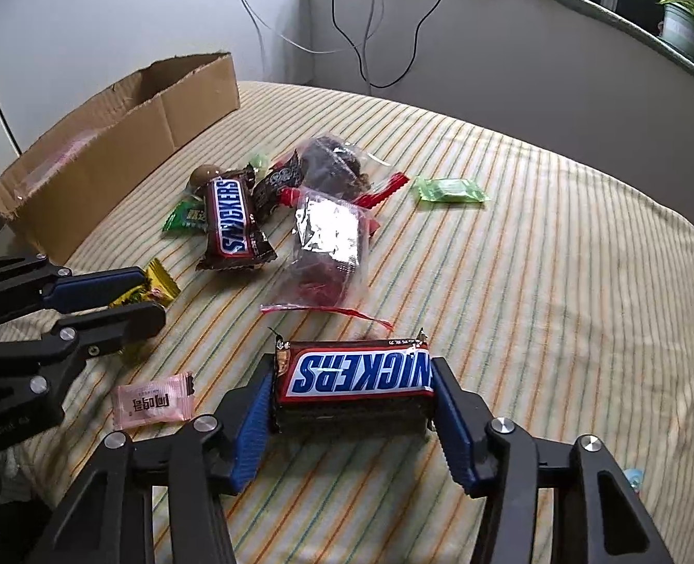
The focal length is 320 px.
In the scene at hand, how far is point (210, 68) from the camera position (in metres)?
0.225

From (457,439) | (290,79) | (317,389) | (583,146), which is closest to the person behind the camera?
(457,439)

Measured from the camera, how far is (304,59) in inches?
23.50

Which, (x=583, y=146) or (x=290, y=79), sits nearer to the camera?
(x=583, y=146)

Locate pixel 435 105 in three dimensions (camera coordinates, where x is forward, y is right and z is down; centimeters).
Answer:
(56.6, 18.1, -36.1)

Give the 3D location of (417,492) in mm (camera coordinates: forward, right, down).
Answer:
(101, 27, 80)

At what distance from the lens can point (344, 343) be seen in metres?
0.112

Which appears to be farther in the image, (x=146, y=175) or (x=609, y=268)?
(x=146, y=175)

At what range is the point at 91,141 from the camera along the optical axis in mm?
154

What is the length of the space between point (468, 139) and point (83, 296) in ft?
0.972

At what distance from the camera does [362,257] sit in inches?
5.73

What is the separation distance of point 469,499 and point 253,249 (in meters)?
0.154

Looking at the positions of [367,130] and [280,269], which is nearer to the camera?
[280,269]

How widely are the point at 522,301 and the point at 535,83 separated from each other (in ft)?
1.678

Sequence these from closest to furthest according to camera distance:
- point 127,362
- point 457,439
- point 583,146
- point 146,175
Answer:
1. point 457,439
2. point 127,362
3. point 146,175
4. point 583,146

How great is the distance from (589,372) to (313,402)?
136 millimetres

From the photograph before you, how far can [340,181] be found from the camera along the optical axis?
0.575 ft

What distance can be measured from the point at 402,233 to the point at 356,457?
12.2 cm

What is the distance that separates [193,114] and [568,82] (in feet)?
1.892

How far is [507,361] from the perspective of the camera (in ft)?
0.433

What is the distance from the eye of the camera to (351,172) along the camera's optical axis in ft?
0.574

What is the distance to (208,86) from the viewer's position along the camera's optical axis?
23.6 centimetres

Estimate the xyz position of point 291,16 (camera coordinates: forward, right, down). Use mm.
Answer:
(484, -117, -550)
